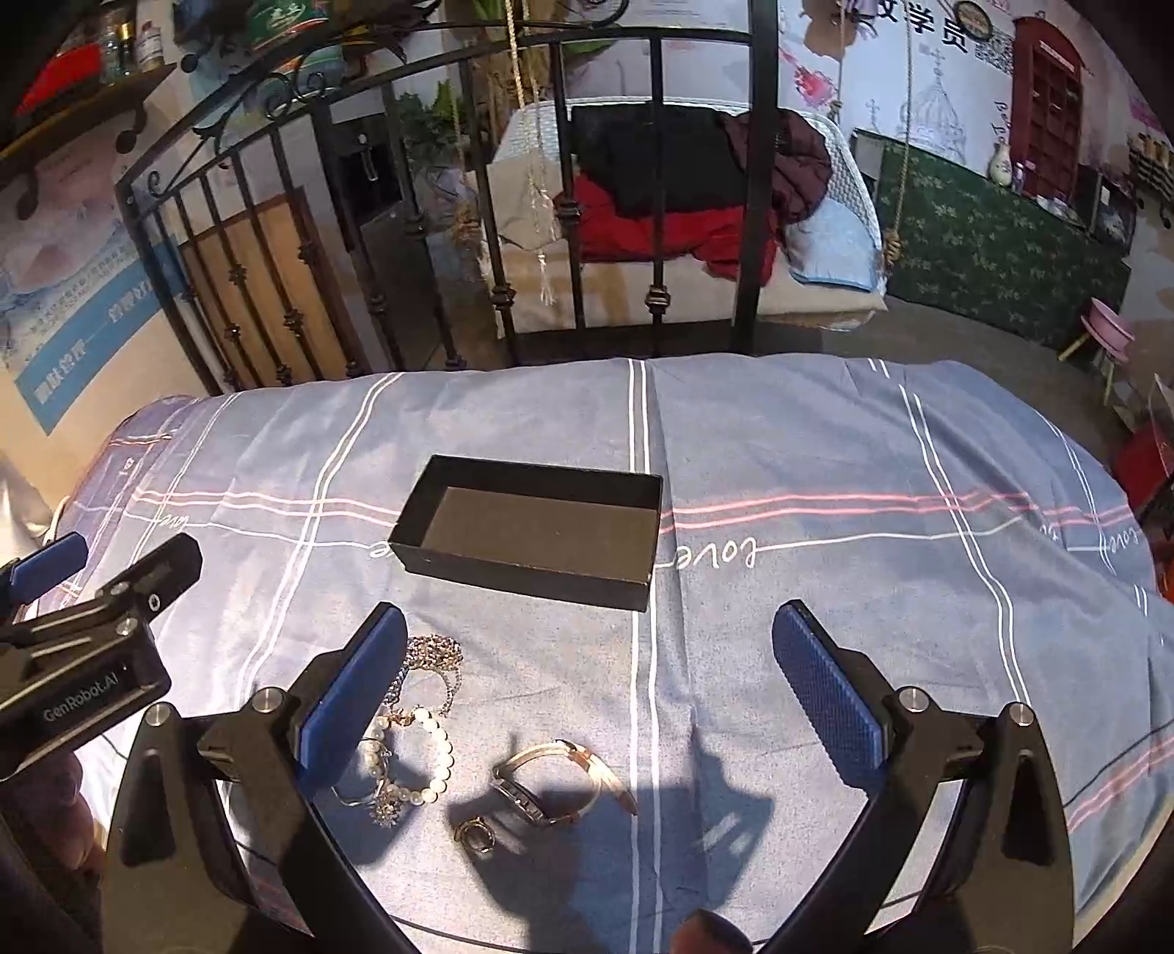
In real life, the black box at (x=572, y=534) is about 0.207 meters long.
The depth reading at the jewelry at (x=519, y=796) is 0.197 meters.
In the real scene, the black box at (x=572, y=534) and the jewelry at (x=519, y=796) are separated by 0.207 meters, point to point.
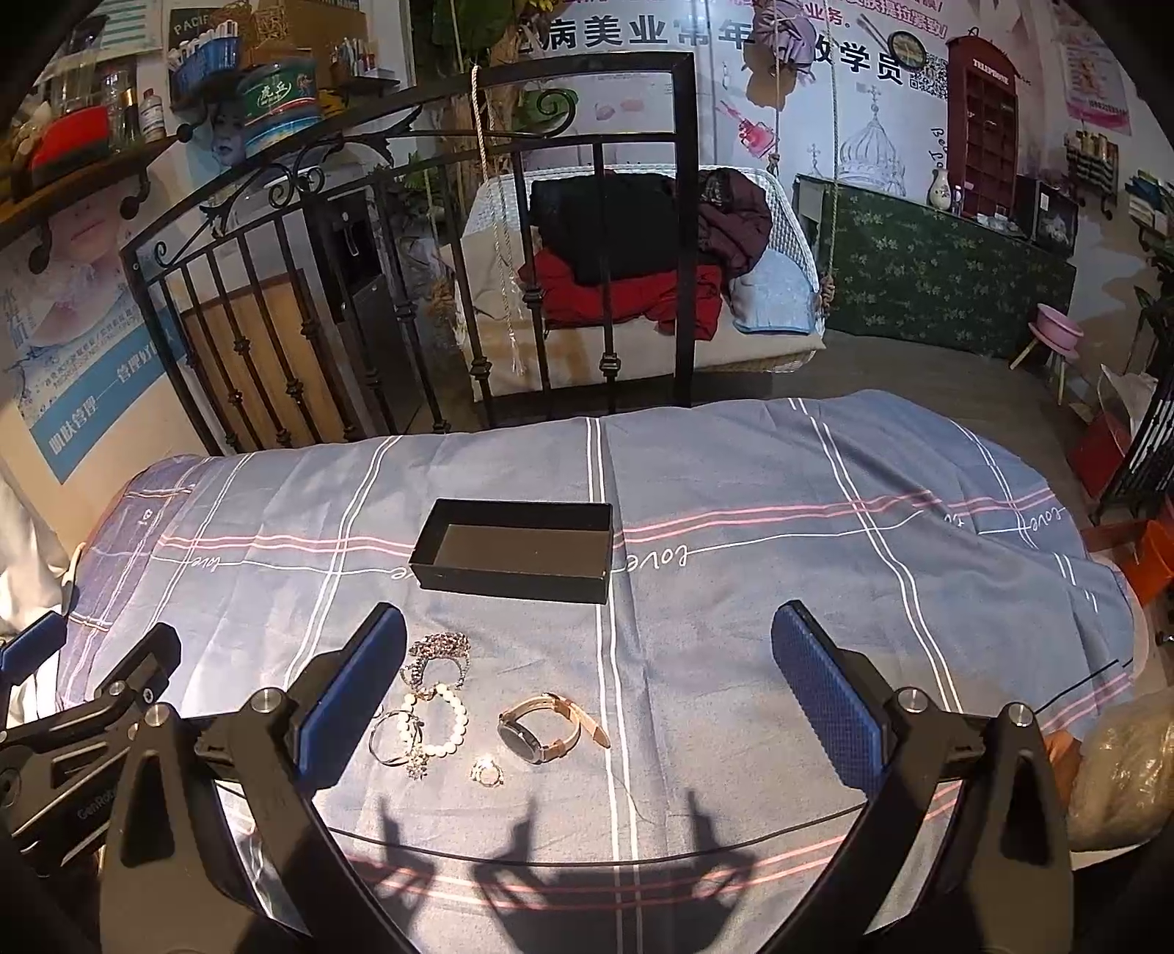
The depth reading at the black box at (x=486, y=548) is 0.481 meters.
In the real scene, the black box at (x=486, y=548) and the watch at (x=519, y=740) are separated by 0.223 meters, point to point.
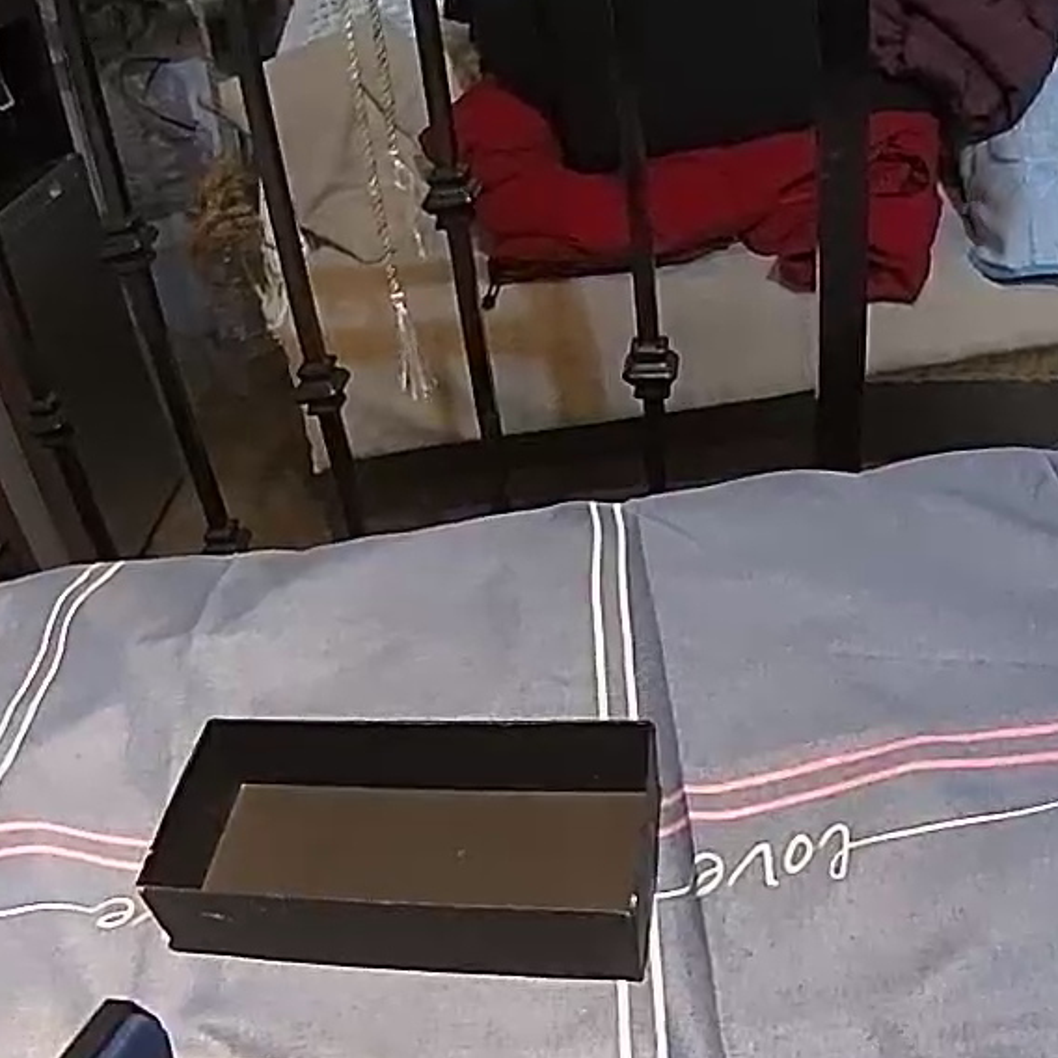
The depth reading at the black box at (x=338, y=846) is 0.474 meters.
